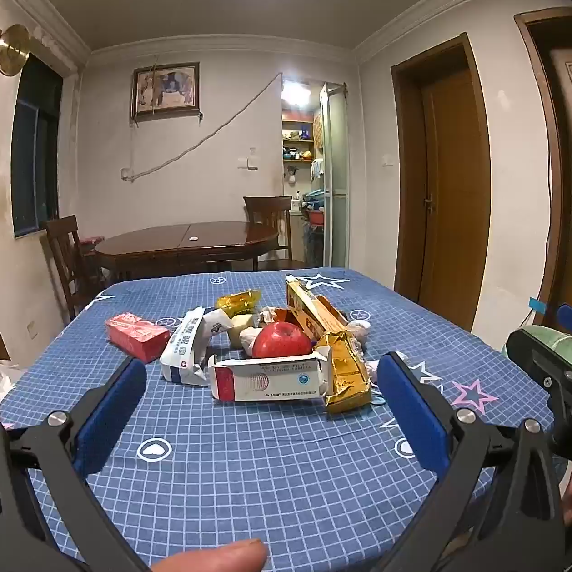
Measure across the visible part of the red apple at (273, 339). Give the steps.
True size ~ 6.7 cm
Edge pixels: (254, 341), (308, 337)
Apparent size = sqrt((308 - 254)**2 + (341 - 337)**2) = 54 px
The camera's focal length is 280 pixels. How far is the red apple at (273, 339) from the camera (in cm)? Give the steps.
Depth = focal length * true size / apparent size = 280 * 6.7 / 54 = 34.7 cm
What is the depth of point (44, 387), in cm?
30.1
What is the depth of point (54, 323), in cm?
161.6
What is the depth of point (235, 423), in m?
0.273
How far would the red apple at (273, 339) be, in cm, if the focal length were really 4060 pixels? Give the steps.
Depth = focal length * true size / apparent size = 4060 * 6.7 / 54 = 503.7 cm
